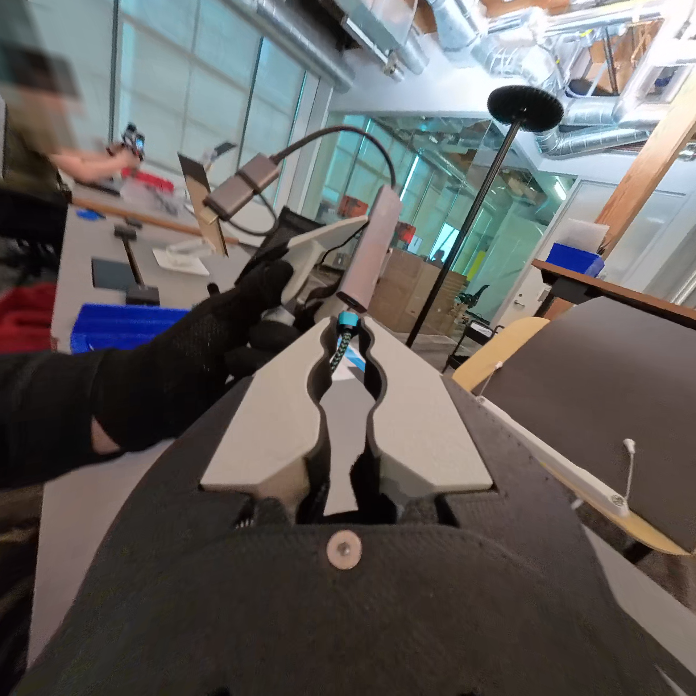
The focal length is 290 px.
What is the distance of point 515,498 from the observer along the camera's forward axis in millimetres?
61

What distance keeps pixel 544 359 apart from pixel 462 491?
539 mm

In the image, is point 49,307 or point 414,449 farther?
point 49,307

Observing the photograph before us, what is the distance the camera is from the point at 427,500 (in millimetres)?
61

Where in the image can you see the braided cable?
[339,352]

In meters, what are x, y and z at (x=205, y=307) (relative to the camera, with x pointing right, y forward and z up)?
(-0.108, 0.221, 0.031)

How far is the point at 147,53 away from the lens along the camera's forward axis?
3.48 meters

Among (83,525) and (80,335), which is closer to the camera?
(83,525)

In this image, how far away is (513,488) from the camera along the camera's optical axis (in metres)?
0.06

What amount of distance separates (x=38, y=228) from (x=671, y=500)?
2.55 m

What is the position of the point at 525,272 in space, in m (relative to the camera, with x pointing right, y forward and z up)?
(2.314, 3.801, 0.979)

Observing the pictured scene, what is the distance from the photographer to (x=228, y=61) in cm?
391.3

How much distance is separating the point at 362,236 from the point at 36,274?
2543mm

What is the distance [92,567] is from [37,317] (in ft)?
5.54

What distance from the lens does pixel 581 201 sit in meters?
3.38

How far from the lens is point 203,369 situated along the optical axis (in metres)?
0.21

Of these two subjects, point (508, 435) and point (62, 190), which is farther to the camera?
point (62, 190)

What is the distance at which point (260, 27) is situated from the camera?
12.550 ft
